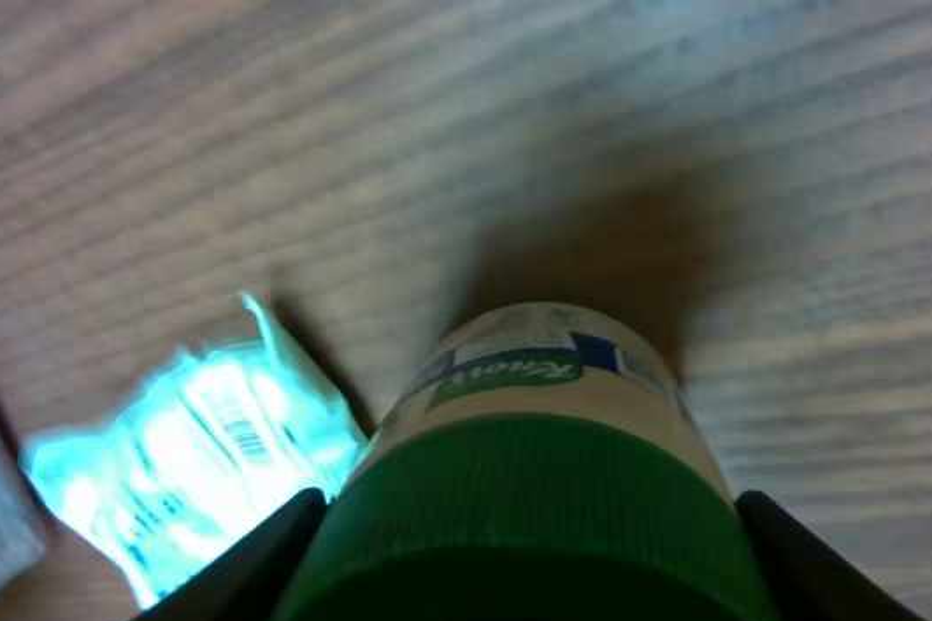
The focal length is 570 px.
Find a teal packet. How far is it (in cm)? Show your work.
Position in the image: (162, 481)
Opposite edges: (80, 534), (322, 374)
Size in pixels = √((322 − 80)² + (534 − 374)²) = 290 px
Actual size ≈ 7.3 cm
Distance from the camera = focal length × actual size / size in pixels = 570 × 7.3 / 290 = 14.3 cm
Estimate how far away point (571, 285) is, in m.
0.136
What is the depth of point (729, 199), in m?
0.126
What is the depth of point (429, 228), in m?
0.138
